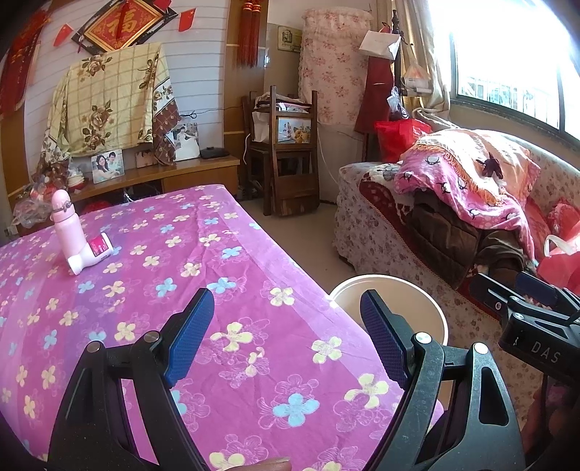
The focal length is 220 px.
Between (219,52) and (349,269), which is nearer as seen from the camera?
(349,269)

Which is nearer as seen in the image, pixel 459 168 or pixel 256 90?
pixel 459 168

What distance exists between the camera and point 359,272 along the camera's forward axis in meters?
1.02

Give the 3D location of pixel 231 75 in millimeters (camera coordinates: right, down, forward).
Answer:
(-444, -1290, 1403)

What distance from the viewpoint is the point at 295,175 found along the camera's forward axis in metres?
1.50

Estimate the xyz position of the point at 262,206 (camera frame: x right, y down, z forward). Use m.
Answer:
(-0.194, -0.241, 1.760)

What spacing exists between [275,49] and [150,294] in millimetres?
2080

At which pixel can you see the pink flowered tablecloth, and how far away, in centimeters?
(152, 290), 30.6 centimeters

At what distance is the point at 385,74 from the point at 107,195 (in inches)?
79.01

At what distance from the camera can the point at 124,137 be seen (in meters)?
1.13

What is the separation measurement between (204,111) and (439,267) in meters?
1.77

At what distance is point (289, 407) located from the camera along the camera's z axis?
0.569ft

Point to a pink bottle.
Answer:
(63, 221)

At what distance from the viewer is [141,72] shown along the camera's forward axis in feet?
3.11

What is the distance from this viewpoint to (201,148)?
1.57 metres

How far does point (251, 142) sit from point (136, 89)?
3.252 feet

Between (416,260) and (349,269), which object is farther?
(349,269)

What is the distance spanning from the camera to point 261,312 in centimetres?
28.8

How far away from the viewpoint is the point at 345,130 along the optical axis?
1.54 meters
